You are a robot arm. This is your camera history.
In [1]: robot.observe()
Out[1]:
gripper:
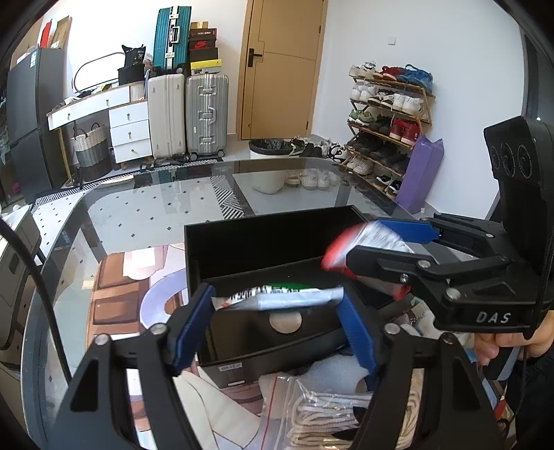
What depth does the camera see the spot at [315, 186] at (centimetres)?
Roughly 45.7cm.

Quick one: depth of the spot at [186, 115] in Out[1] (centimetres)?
Roughly 140.6cm.

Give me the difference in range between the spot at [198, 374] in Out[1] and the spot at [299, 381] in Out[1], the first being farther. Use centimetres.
Roughly 2.5cm.

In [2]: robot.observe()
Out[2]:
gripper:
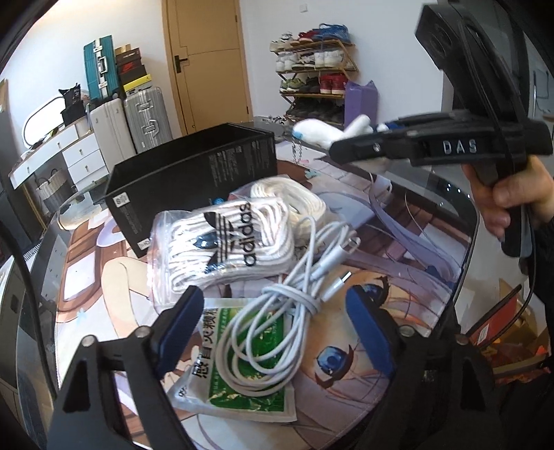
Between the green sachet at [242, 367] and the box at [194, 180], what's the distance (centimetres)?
Roughly 15.5cm.

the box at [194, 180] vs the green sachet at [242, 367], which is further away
The box.

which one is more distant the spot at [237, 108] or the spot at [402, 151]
The spot at [237, 108].

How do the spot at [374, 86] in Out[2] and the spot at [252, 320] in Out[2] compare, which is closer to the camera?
The spot at [252, 320] in Out[2].

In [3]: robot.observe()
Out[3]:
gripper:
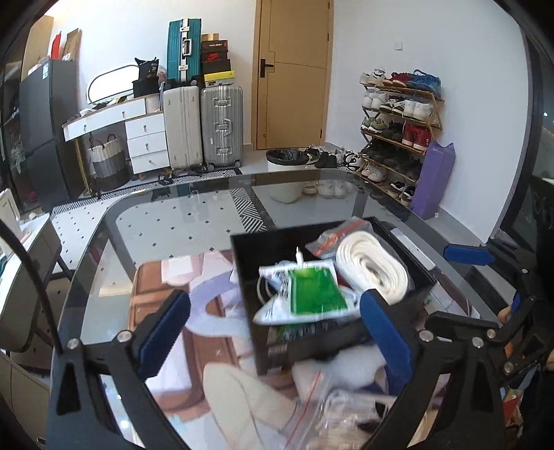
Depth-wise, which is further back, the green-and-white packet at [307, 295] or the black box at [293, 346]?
The green-and-white packet.

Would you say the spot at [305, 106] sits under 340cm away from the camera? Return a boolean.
True

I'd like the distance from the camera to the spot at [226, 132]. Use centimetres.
Roughly 157.5cm.

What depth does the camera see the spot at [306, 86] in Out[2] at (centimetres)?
Roughly 140.1cm.

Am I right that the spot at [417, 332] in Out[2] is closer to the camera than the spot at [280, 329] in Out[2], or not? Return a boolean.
True

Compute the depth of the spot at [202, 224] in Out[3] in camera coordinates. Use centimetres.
Roughly 35.1cm.

